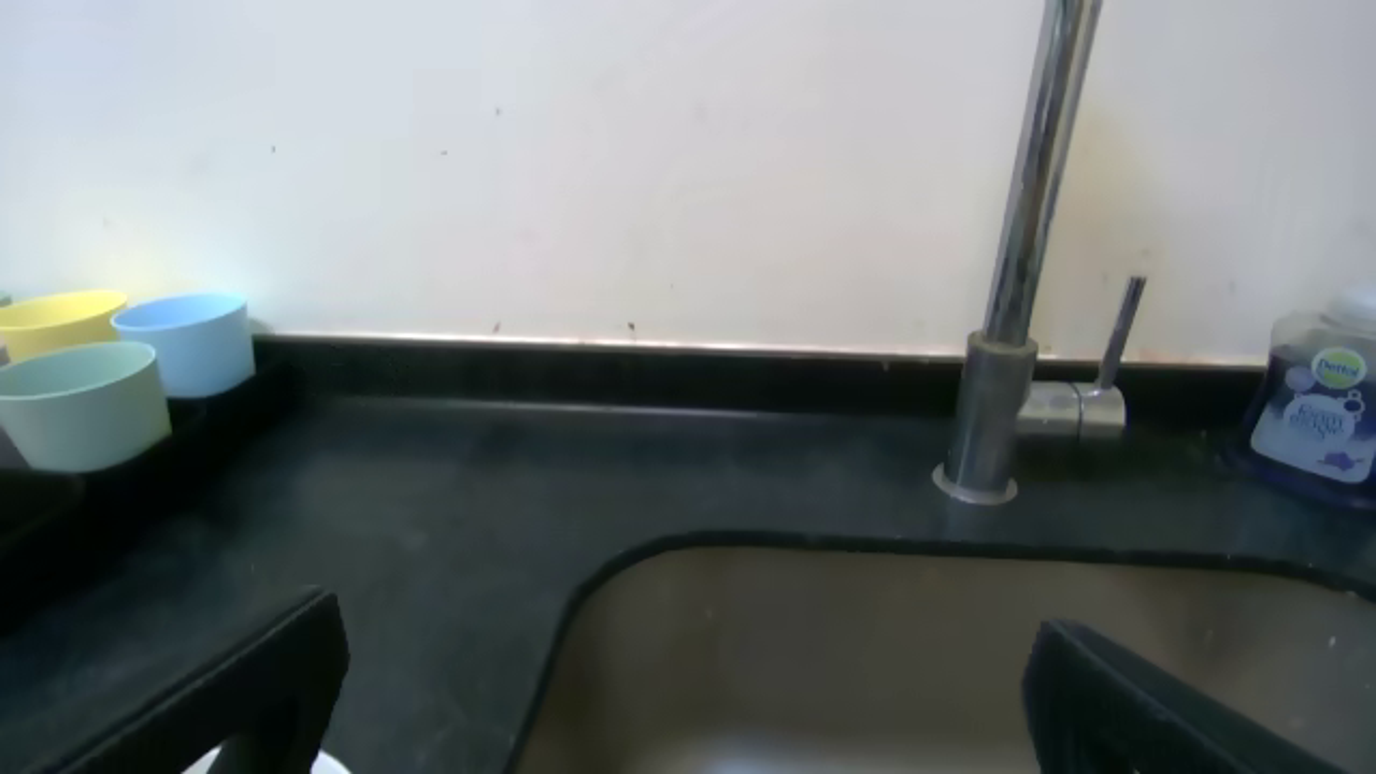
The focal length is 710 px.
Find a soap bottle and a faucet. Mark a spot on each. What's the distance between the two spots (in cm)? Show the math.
Soap bottle: pixel (1306, 439), depth ≈ 41.5 cm
Faucet: pixel (1005, 407), depth ≈ 39.2 cm
Difference across the image ≈ 19.2 cm
Depth difference = 41.5 - 39.2 = 2.3 cm
Straight-line distance = sqrt(difference across the image^2 + depth difference^2) = sqrt(19.2^2 + 2.3^2) = 19.3 cm
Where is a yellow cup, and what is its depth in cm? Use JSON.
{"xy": [59, 321], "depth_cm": 48.2}
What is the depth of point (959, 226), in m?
0.456
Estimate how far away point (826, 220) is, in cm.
46.1
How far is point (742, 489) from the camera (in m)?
0.419
